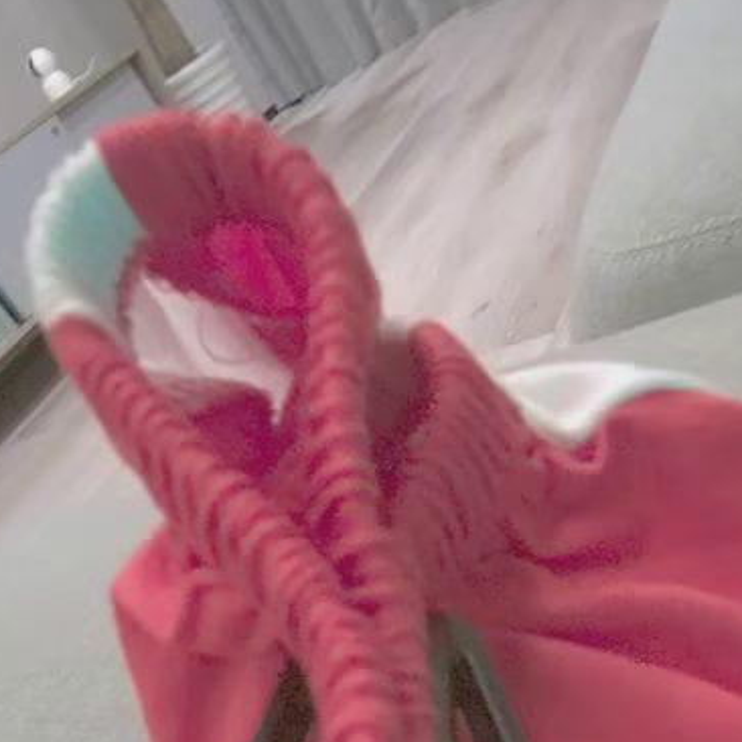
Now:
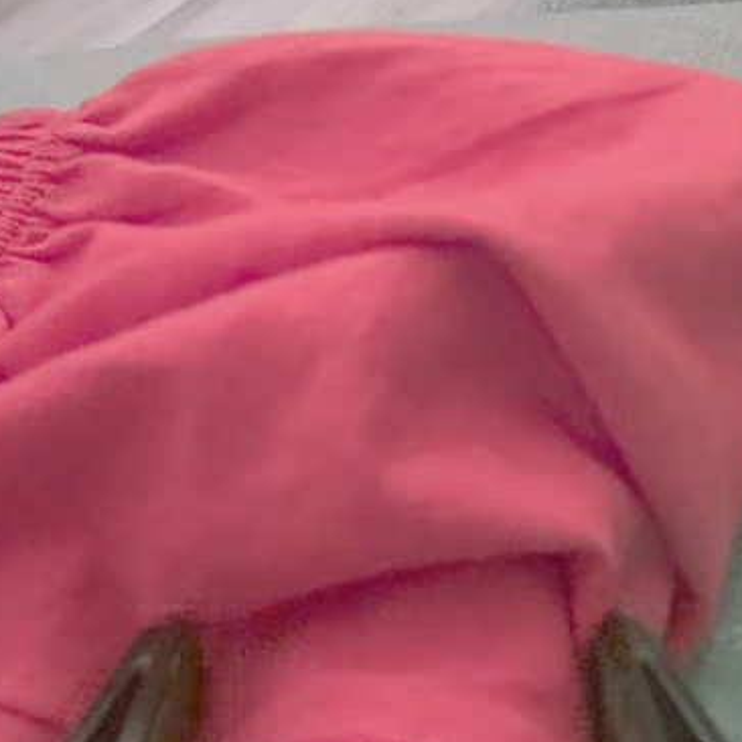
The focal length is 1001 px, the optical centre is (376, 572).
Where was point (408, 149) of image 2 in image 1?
out of view
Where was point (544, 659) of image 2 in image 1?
out of view
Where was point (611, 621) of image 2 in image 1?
out of view
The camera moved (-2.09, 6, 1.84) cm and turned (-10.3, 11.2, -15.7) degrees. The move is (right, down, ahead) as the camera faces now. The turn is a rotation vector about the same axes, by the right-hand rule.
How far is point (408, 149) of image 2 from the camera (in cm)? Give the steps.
In image 1: out of view, so can't triangulate
Depth ~ 13.9 cm
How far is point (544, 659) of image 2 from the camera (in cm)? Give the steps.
In image 1: out of view, so can't triangulate
Depth ~ 9.7 cm
